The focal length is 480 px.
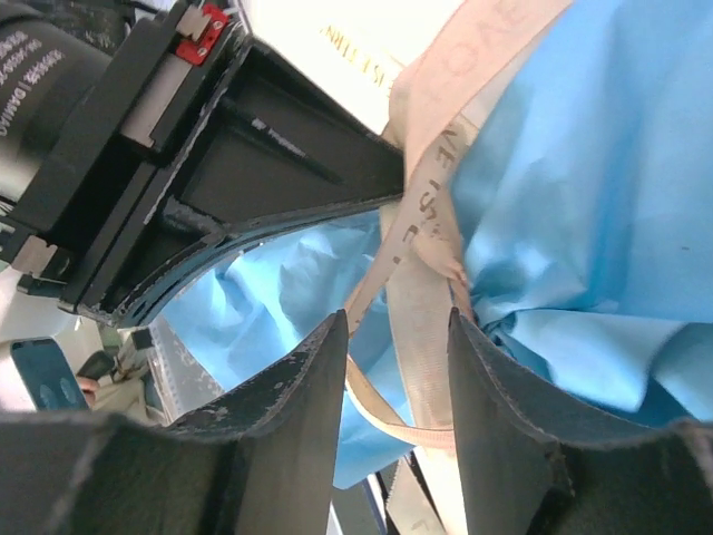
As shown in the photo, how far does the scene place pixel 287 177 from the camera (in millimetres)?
171

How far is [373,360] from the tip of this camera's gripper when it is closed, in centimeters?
4.4

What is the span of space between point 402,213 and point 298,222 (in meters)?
0.04

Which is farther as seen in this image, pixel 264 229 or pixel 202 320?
pixel 202 320

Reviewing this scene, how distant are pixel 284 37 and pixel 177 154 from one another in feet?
0.72

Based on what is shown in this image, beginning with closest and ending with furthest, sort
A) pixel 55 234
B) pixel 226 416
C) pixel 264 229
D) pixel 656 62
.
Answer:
pixel 226 416 < pixel 656 62 < pixel 55 234 < pixel 264 229

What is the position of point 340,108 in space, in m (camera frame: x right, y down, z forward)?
(-0.005, -0.057, 0.174)

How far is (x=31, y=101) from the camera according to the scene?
0.464 feet

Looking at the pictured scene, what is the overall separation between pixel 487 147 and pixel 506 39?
3.3 cm

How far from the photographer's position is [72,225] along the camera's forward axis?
0.14m

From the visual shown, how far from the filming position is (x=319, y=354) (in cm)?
10.7

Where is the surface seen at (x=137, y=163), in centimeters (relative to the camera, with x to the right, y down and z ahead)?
(-6.5, -3.1, 14.9)

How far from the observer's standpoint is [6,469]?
3.2cm

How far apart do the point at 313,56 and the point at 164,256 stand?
0.21 metres

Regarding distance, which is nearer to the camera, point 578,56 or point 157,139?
point 578,56

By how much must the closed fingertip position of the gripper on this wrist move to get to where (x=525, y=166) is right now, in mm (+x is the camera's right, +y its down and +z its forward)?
(38, -47, -8)

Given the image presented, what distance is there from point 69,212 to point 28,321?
4.6 centimetres

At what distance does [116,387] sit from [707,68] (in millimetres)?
1014

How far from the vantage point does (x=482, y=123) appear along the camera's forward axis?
6.03 inches

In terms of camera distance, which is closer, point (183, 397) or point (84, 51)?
point (84, 51)

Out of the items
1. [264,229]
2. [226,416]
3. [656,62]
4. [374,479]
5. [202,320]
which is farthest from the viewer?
[374,479]

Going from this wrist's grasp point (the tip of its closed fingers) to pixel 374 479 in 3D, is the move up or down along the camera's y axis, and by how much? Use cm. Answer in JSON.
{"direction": "down", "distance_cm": 13.2}

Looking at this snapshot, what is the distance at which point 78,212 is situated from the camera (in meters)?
0.14

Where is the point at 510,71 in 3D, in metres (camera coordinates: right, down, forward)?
(0.047, -0.059, 0.141)

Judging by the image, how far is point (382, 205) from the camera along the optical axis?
184 mm

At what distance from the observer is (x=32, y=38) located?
0.15 metres

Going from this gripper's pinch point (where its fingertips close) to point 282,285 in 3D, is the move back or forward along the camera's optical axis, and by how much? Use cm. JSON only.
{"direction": "forward", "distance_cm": 7.3}
